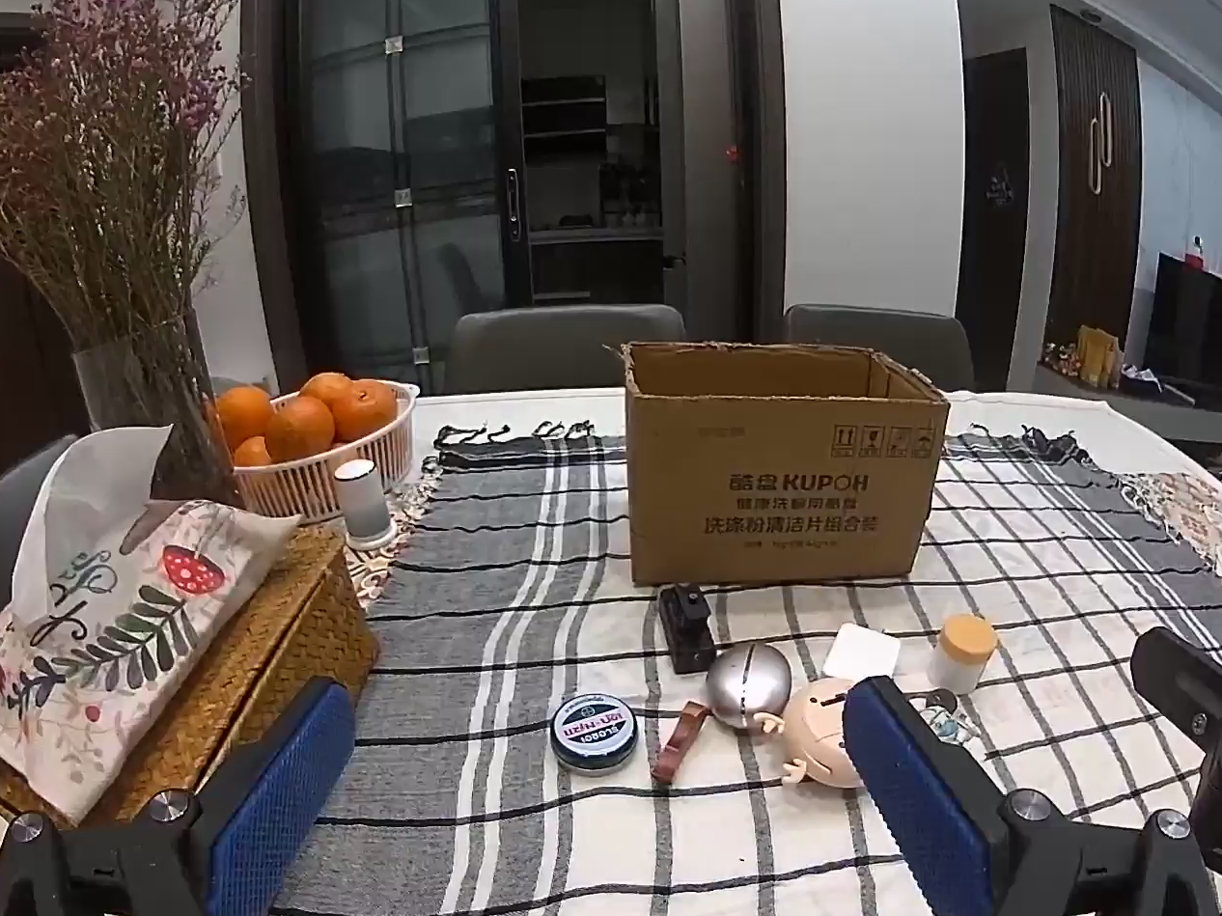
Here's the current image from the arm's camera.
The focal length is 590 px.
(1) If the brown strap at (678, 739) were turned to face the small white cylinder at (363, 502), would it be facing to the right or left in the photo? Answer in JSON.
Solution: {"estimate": "left"}
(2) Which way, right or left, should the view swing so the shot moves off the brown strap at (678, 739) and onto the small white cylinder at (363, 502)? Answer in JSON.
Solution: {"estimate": "left"}
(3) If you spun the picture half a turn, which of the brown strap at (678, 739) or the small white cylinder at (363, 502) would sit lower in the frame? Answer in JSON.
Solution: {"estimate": "the small white cylinder"}
